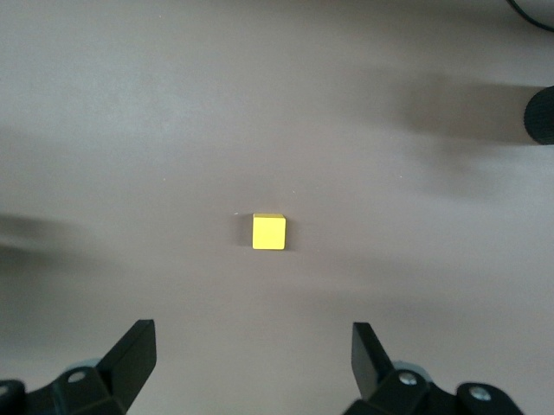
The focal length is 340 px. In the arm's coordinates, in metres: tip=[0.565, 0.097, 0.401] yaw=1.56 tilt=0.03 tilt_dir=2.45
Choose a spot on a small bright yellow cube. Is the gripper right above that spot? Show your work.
Small bright yellow cube: pixel (268, 226)
Going straight down, the gripper lands at: (265, 226)
Error right in the image ≈ 0.005 m
Error up in the image ≈ -0.001 m
Image right, in the arm's axes = (cos(yaw), sin(yaw)) = (cos(1.56), sin(1.56)) = (0.011, 1.000)
Image up, in the arm's axes = (-sin(yaw), cos(yaw)) = (-1.000, 0.011)
Move = error right * image right + error up * image up = 0.005 * (0.011, 1.000) + (-0.001) * (-1.000, 0.011) = (0.001, 0.005) m
Target = tip + move = (0.565, 0.097) + (0.001, 0.005) = (0.566, 0.102) m
Distance to move = sqrt(0.001^2 + 0.005^2) = 0.005 m
Lined up (within 0.02 m)? 0.005 < 0.02, so yes
